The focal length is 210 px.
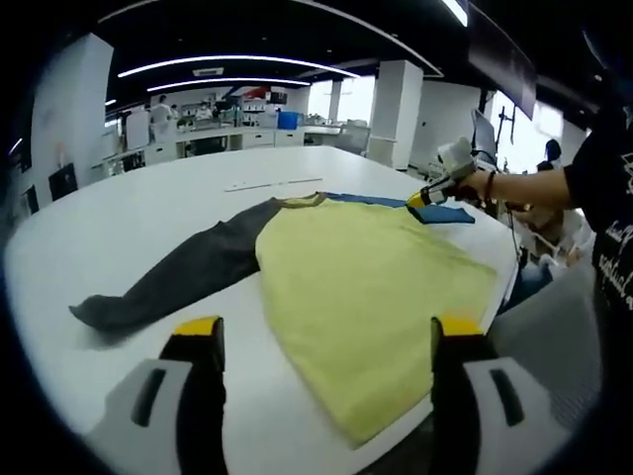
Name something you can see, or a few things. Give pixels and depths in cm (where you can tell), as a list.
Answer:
- grey sleeve (188, 277): 23.0 cm
- white table (119, 228)
- dark shirt (608, 198)
- blue sleeve (440, 211): 52.7 cm

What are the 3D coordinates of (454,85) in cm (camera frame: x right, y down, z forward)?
(310.5, -353.5, 335.1)

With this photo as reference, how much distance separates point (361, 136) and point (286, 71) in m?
5.160

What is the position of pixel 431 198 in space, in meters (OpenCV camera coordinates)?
(0.221, -0.071, 0.392)

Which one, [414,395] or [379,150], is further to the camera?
[379,150]

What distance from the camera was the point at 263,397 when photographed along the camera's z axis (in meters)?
0.131

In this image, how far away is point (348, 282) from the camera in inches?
10.46

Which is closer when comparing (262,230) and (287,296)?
(287,296)

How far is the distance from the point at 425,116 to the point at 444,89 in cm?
94.5

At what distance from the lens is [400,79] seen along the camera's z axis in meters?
3.343

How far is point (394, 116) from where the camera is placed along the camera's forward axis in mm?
3811

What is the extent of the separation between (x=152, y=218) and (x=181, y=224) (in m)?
0.099

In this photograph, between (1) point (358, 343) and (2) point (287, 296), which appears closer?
(1) point (358, 343)

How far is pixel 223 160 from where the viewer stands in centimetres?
78.2

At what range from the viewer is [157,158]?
1579mm

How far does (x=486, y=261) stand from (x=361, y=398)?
1.230 ft

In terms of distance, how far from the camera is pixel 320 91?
5.951 metres

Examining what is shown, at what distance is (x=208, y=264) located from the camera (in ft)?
0.844
